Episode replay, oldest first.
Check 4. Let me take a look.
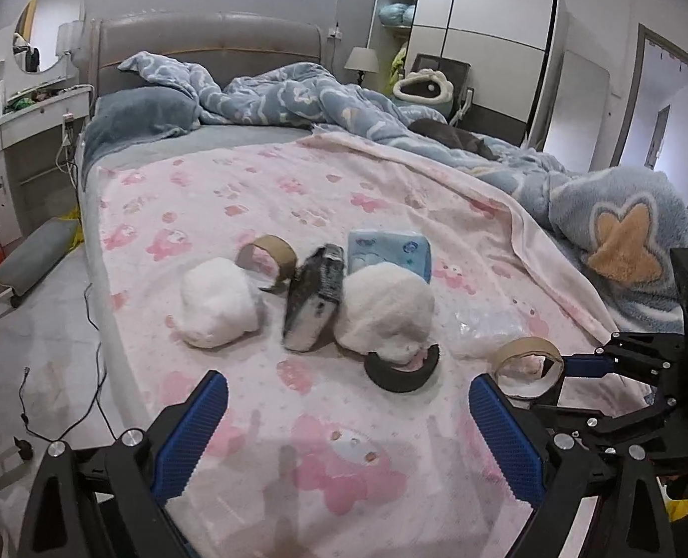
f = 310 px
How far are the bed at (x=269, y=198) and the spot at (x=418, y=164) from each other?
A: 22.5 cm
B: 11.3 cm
A
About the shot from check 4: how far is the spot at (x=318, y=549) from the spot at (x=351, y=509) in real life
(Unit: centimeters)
2.8 cm.
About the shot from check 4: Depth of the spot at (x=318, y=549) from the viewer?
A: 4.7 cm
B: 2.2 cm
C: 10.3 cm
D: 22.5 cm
C
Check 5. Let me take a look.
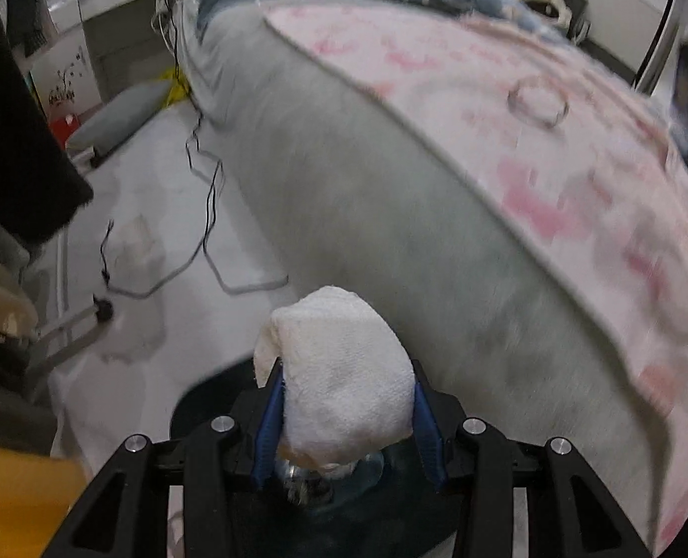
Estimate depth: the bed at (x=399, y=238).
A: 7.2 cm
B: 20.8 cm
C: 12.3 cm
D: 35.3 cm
B
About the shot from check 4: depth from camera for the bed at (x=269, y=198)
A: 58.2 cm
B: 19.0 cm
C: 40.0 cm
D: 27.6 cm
C
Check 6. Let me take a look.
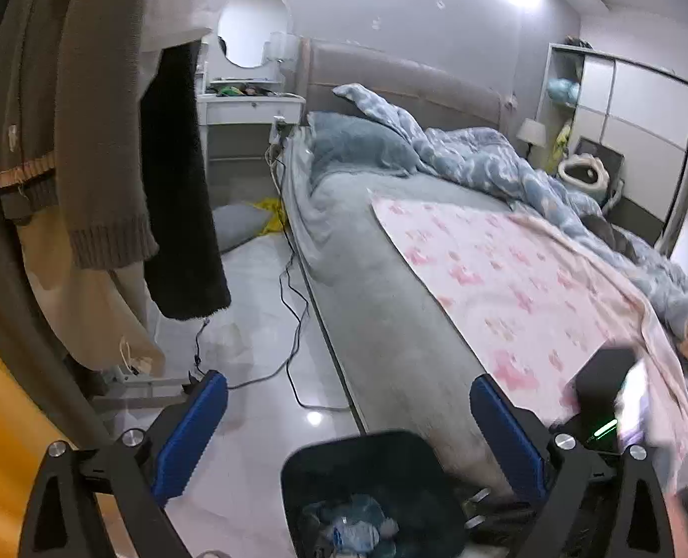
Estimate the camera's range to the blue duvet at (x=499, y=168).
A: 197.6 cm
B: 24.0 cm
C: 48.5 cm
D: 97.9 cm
D
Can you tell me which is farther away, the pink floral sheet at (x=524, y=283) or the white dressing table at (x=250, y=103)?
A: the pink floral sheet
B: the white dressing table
B
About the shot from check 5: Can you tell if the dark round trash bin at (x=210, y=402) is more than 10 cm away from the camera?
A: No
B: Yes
B
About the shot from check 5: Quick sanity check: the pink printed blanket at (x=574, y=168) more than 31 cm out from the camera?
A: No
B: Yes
A
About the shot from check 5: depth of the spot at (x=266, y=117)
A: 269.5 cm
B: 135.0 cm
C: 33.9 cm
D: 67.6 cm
C
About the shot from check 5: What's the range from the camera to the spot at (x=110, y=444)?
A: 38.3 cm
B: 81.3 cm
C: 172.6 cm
A
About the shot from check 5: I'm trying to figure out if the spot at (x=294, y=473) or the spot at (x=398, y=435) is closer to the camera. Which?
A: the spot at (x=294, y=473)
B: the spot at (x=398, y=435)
B
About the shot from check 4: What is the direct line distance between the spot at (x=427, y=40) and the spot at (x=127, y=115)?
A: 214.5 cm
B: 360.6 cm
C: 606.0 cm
A
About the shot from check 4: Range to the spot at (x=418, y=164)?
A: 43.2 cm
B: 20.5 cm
A
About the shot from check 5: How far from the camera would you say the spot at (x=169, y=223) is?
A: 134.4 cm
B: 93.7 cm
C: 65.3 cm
C
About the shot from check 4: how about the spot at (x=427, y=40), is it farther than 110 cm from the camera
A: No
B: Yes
B
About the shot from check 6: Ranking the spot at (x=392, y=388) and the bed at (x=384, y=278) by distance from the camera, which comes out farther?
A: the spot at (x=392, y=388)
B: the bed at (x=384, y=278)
B
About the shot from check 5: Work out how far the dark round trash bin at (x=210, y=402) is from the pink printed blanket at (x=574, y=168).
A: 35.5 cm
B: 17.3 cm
A
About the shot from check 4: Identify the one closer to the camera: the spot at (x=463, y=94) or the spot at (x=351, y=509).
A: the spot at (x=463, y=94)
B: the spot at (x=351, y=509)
B
